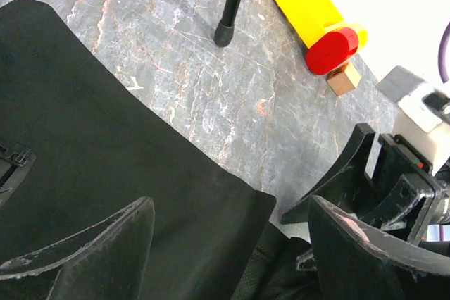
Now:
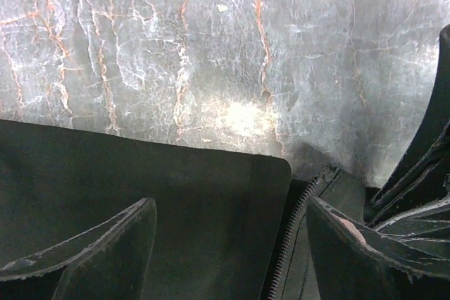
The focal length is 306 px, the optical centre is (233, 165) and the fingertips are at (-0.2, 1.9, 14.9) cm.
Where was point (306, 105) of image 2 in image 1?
[277, 183]
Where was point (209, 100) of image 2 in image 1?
[237, 156]
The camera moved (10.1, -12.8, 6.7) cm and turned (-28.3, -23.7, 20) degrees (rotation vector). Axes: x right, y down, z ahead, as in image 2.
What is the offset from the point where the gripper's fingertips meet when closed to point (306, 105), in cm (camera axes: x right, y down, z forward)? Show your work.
Same point in image 1: (277, 183)
Lens distortion: small
Without the rotation = (277, 183) rotated by (28.3, 23.7, -20) degrees = (412, -38)
Disparity in y = -38 - 105 = -143 px
Pixels from centre = -38 - 165 = -203 px
Depth = (focal length * move down - pixels from centre * move ahead) / disparity = (306 * (-12.8) - (-203) * 6.7) / (-143) = (-3916.8 - (-1360.1)) / (-143) = -2556.7 / (-143) = 17.9 cm
Right of the camera = (x - centre x) * depth / focal length = (306 - 233) * 17.9 / 306 = 4.3 cm
Down from the camera = (y - centre y) * depth / focal length = (105 - 165) * 17.9 / 306 = -3.5 cm
Offset = (right, down, depth) - fingertips = (4.3, -3.5, 17.9) - (-0.2, 1.9, 14.9) = (4.5, -5.4, 3.0) cm
Between the fingers? no
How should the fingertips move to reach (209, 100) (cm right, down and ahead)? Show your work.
Same point in image 1: (237, 156)
Lens distortion: small
Without the rotation = (237, 156) rotated by (28.3, 23.7, -20) degrees = (348, -48)
Disparity in y = -48 - 100 = -148 px
Pixels from centre = -48 - 165 = -213 px
Depth = (focal length * move down - pixels from centre * move ahead) / disparity = (306 * (-12.8) - (-213) * 6.7) / (-148) = (-3916.8 - (-1427.1)) / (-148) = -2489.7 / (-148) = 16.8 cm
Right of the camera = (x - centre x) * depth / focal length = (209 - 233) * 16.8 / 306 = -1.3 cm
Down from the camera = (y - centre y) * depth / focal length = (100 - 165) * 16.8 / 306 = -3.6 cm
Offset = (right, down, depth) - fingertips = (-1.3, -3.6, 16.8) - (-0.2, 1.9, 14.9) = (-1.1, -5.5, 1.9) cm
Between the fingers? no
